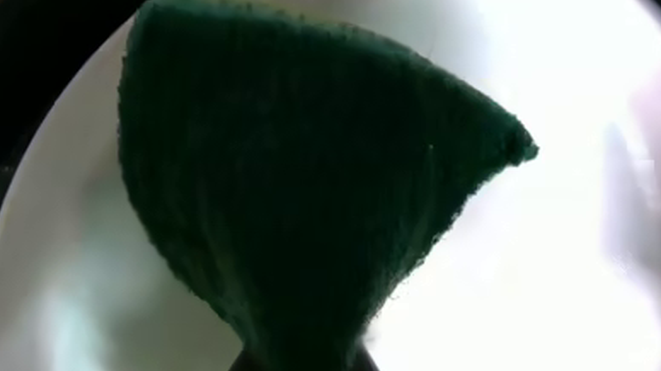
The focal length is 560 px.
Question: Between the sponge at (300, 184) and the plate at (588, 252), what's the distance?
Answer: about 10.6 cm

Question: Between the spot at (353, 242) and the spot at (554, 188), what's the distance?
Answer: about 8.7 cm

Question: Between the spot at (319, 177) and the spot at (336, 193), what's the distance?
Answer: about 0.3 cm

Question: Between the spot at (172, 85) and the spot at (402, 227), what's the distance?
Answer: about 3.8 cm

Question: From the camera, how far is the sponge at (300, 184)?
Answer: about 7.7 cm

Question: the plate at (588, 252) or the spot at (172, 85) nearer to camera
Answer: the spot at (172, 85)

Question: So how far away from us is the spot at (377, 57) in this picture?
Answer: about 7.7 cm

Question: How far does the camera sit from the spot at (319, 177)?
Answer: about 7.7 cm

